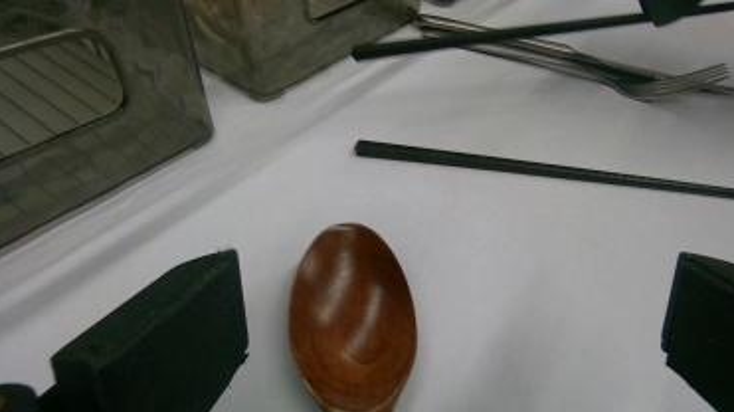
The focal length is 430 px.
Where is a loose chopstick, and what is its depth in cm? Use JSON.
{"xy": [578, 175], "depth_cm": 21.8}
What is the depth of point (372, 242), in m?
0.157
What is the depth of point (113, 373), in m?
0.054
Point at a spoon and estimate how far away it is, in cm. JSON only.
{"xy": [355, 327], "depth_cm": 14.5}
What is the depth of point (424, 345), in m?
0.152
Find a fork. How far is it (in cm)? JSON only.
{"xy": [628, 86], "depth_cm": 27.7}
